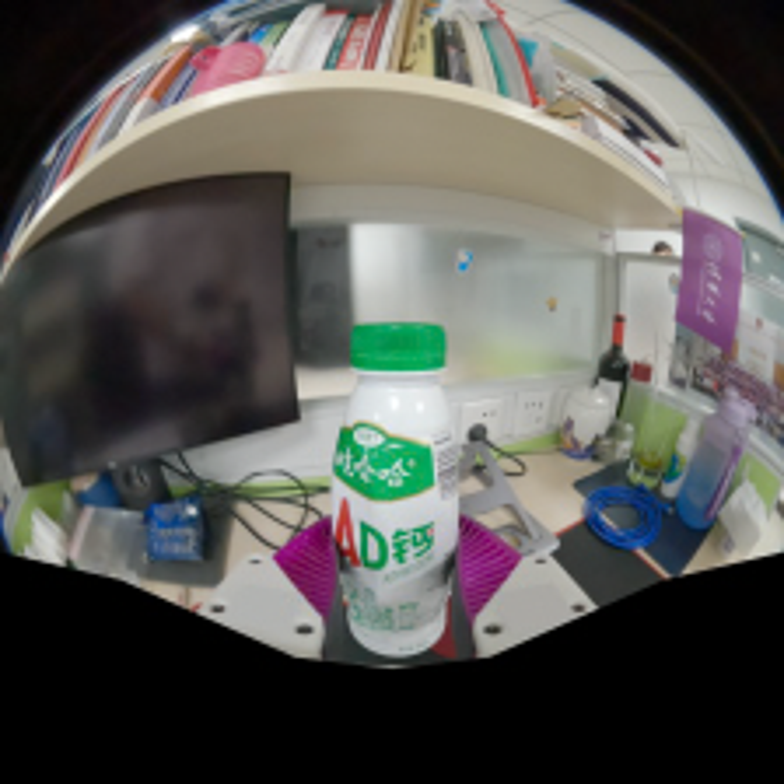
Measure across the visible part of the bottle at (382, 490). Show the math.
True size ~ 4.3 cm
Edge pixels: (334, 490), (456, 490)
Size in pixels = 456 - 334 = 122 px
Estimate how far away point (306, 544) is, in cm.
10.1
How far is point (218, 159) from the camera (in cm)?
23.1
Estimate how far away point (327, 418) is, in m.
0.51
